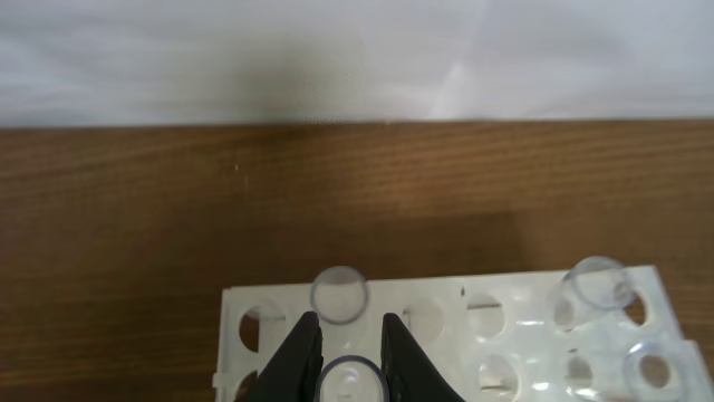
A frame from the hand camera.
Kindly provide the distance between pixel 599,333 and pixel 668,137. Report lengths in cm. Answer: 25.2 centimetres
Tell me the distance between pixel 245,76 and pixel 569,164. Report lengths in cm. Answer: 25.1 centimetres
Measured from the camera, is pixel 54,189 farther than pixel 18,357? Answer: yes
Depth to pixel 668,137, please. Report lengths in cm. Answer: 30.0 centimetres
